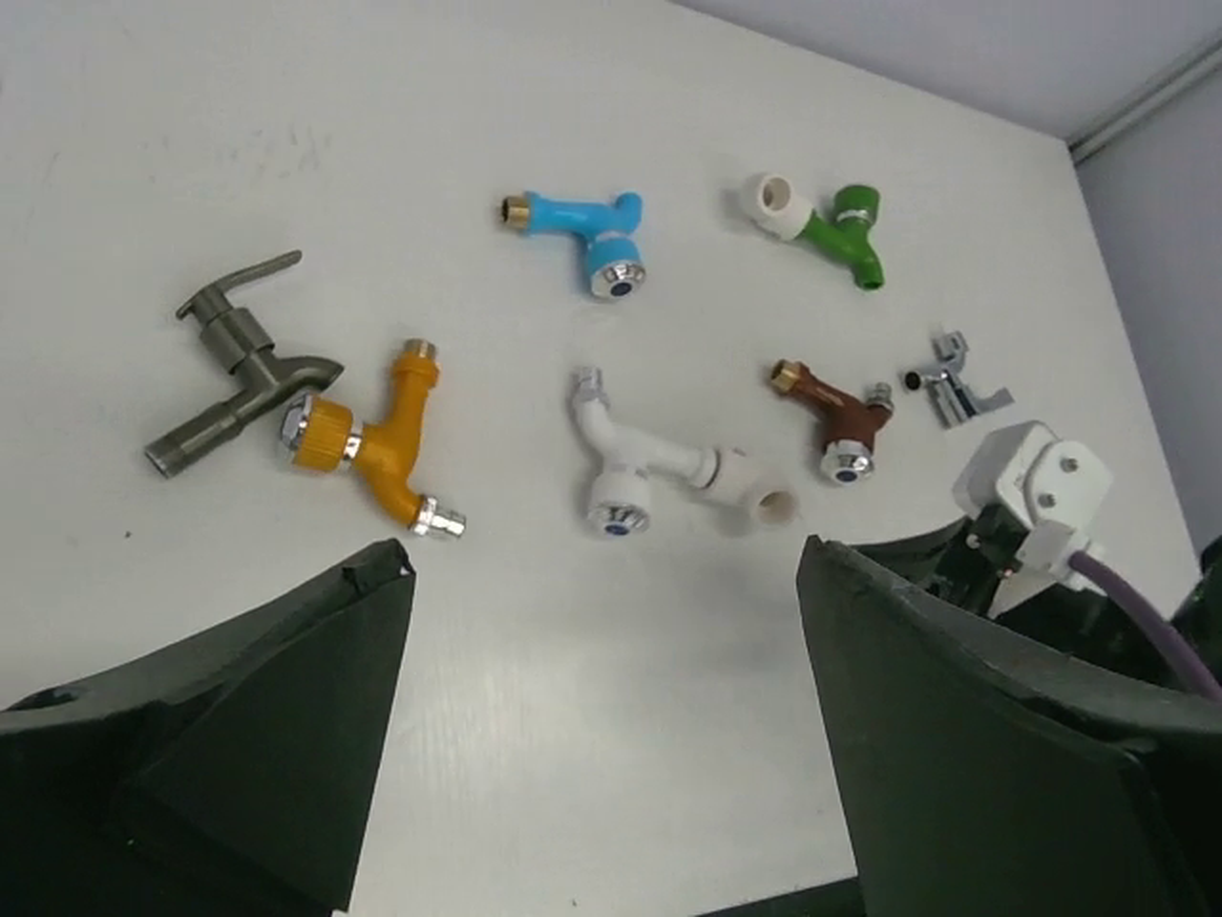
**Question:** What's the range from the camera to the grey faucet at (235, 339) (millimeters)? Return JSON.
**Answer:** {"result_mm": 386}

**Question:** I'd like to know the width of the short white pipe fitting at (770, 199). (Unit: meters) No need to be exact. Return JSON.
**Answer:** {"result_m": 0.03}

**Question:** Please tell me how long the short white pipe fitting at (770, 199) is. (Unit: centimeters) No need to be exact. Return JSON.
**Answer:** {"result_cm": 6}

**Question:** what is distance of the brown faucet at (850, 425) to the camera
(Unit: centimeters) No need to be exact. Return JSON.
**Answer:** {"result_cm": 55}

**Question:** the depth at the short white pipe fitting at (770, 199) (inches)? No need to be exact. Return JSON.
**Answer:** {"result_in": 23}

